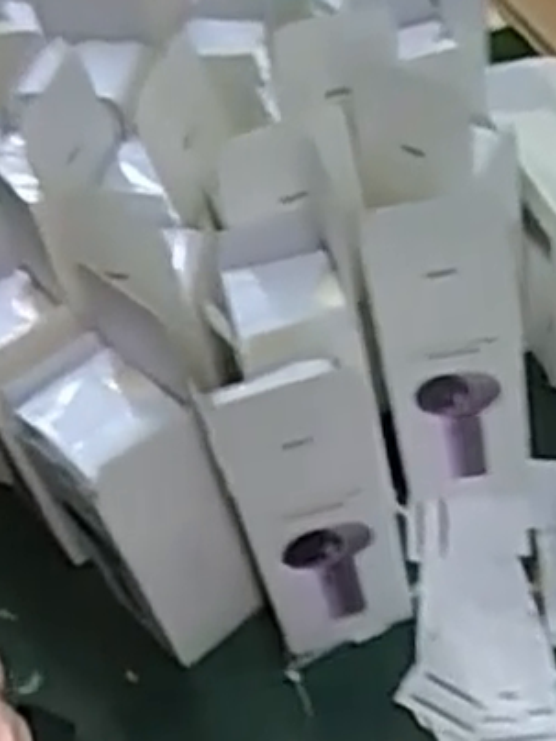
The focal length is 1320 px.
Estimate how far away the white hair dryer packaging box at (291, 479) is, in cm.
65.6
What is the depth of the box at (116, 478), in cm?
65.0
